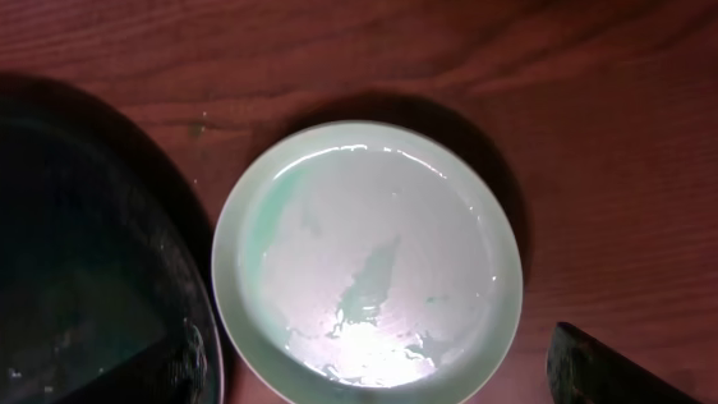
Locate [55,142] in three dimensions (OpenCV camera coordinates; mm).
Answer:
(-216, -42, 299)

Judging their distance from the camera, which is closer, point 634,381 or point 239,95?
point 634,381

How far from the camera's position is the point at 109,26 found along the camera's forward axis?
0.281 m

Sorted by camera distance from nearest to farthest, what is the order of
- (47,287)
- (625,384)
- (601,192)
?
(625,384)
(601,192)
(47,287)

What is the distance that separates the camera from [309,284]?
27.7 centimetres

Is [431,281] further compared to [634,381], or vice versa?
[431,281]

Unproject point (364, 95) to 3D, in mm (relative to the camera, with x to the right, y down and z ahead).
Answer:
(4, -65, 252)

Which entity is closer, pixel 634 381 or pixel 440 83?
pixel 634 381

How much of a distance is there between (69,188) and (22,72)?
3.49 inches

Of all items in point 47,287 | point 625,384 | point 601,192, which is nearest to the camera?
point 625,384

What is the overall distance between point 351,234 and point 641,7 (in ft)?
0.663

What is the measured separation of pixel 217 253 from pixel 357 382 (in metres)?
0.128

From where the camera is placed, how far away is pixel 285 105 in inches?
10.38

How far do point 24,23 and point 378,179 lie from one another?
27.3 centimetres

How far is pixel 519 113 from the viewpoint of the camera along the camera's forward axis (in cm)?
23.5

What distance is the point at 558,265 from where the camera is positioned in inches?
9.61

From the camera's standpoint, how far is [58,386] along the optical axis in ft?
1.127

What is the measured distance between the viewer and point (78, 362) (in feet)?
1.098

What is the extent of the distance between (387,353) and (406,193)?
10.9 centimetres

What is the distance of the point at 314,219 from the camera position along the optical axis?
0.875 feet

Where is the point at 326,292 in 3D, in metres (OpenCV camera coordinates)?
(-0.021, 0.060, 0.276)

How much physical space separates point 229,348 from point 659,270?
0.941 feet

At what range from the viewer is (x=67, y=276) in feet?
1.058
